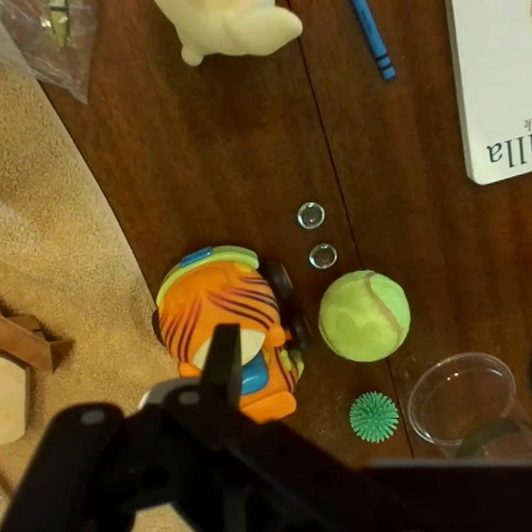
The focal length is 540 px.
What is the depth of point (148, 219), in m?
0.361
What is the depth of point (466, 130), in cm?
35.9
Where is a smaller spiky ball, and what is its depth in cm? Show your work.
Position in the image: (374, 417)
Edge pixels: (362, 394), (385, 440)
Span in the image = √((385 − 362)² + (440 − 394)²) = 51 px
Physical span ≈ 4.0 cm
Depth = focal length × physical span / span in the image = 540 × 4.0 / 51 = 42.4 cm
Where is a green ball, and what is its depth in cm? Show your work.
Position in the image: (364, 316)
Edge pixels: (318, 316), (410, 316)
Span in the image = 410 − 318 = 92 px
Physical span ≈ 6.1 cm
Depth = focal length × physical span / span in the image = 540 × 6.1 / 92 = 35.8 cm
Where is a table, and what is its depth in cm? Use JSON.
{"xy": [440, 244], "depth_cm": 40.1}
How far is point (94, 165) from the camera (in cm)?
34.3
